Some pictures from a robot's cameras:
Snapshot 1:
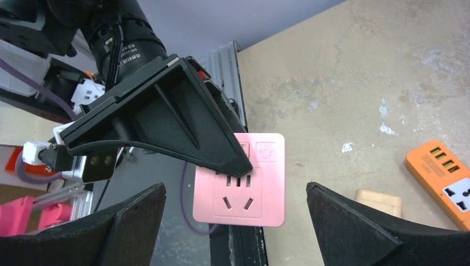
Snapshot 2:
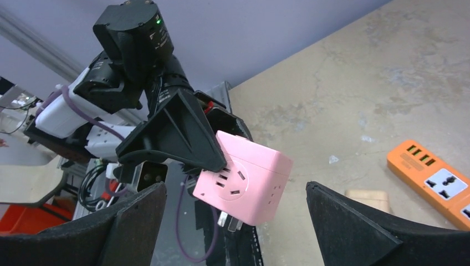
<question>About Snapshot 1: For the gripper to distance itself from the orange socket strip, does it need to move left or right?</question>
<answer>left</answer>
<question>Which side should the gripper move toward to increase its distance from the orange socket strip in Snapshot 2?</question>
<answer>left</answer>
